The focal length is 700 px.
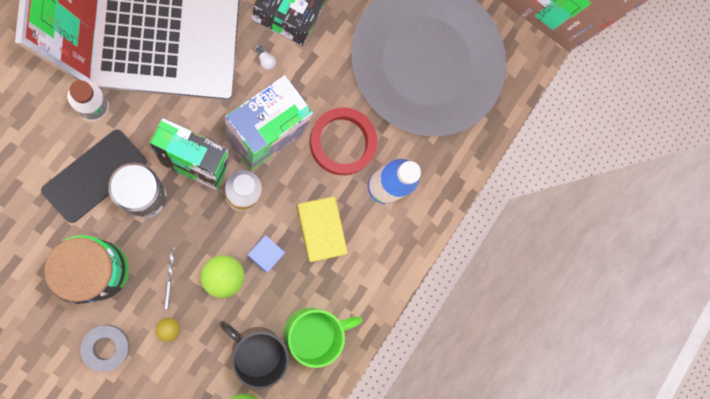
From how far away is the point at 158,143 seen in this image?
0.896m

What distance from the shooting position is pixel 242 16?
3.659ft

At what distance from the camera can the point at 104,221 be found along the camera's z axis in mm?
1043

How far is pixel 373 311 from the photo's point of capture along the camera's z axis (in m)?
1.101

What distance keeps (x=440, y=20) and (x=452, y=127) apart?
18.7 cm

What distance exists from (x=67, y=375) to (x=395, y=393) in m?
1.061

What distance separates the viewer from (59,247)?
0.891m

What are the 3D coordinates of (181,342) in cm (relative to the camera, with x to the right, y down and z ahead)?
(-25.8, 21.3, 104.4)

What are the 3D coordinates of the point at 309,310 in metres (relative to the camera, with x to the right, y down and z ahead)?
(-0.065, 0.160, 1.006)

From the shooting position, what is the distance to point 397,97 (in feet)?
3.739

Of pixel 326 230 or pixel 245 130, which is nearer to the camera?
pixel 245 130

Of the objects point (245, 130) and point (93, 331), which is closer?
point (245, 130)

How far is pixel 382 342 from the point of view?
1.098 meters

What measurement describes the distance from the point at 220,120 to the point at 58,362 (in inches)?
16.80

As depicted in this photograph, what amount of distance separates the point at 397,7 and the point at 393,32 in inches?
1.64

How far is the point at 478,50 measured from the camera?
1.173 m

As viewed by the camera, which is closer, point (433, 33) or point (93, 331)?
point (93, 331)
